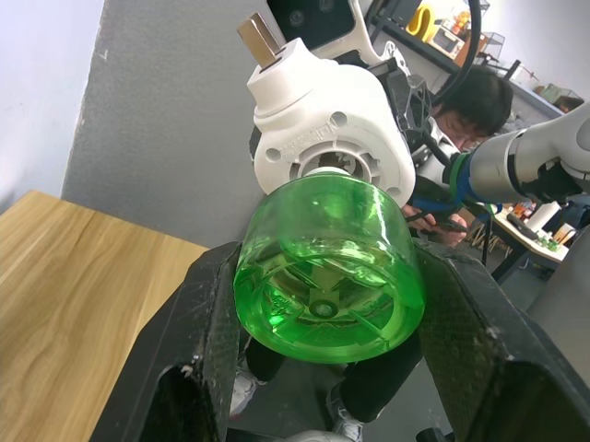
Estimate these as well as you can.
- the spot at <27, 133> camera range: 50.5 centimeters
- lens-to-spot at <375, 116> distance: 11.4 centimeters
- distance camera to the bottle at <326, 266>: 8.0 centimeters
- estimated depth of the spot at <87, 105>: 66.8 centimeters
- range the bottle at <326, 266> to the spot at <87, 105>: 74.0 centimeters
